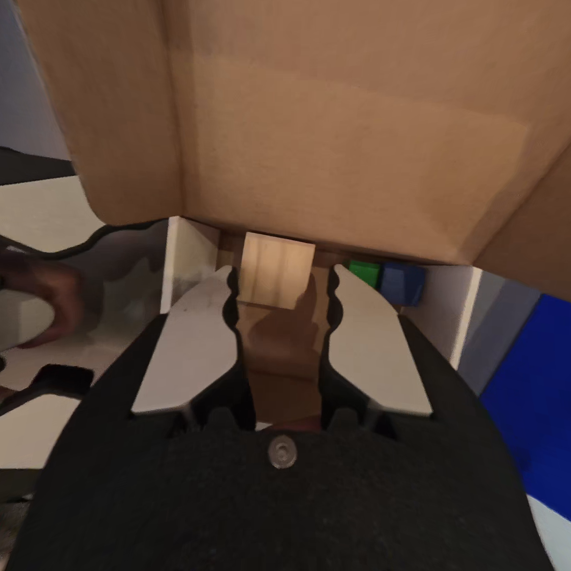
Question: Next, the distance between the spot at x=427, y=112 and the open mailer box at x=309, y=139.
Answer: About 4.1 cm.

Question: Would the open mailer box at x=309, y=139 be more than 5 cm from the camera in this shot?
Answer: Yes

Question: What's the camera's distance to the spot at x=75, y=273?
Answer: Estimated at 13.2 cm.

Question: Is the spot at x=1, y=508 nearer to the camera than the spot at x=166, y=196, or the other way round?
Answer: The spot at x=166, y=196 is nearer the lens.

Question: Quick check: how far is the spot at x=384, y=229 from the spot at x=166, y=196?
Answer: Straight line: 9.5 cm.

Question: Estimate how far from the lens the spot at x=113, y=342 is.
Answer: It's 17.6 cm away.

